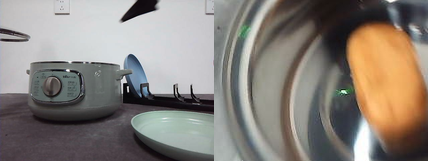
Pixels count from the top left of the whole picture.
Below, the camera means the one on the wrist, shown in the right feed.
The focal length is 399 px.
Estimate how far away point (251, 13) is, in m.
0.30
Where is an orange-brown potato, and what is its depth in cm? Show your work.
Pixel: (387, 85)
Opposite edges: (355, 96), (423, 77)
Span in the image = √((423 - 355)² + (96 - 77)²) = 71 px
Real span ≈ 5.0 cm
Distance = focal length · real span / span in the image = 399 · 5.0 / 71 = 28.1 cm
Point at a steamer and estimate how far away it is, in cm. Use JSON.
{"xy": [263, 81], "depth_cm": 30.7}
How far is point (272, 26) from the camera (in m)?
0.31
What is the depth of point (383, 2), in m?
0.34
